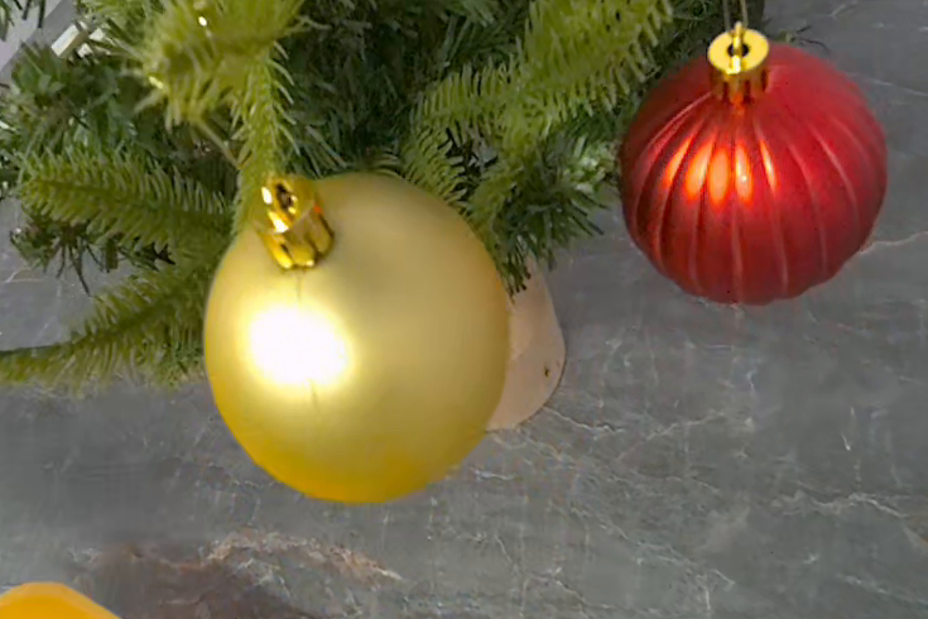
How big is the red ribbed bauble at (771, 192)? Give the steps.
Physical span ≈ 5.3 cm
Edges: (661, 82), (843, 264)
Apparent span = √((843 - 661)² + (264 - 82)²) = 257 px
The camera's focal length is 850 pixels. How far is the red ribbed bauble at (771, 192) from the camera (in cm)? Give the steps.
Distance = focal length · physical span / apparent span = 850 · 5.3 / 257 = 17.5 cm
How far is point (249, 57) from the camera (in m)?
0.164
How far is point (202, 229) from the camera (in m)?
0.235
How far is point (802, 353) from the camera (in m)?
0.384
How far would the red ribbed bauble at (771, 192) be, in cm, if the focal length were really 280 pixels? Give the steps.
Distance = focal length · physical span / apparent span = 280 · 5.3 / 257 = 5.8 cm
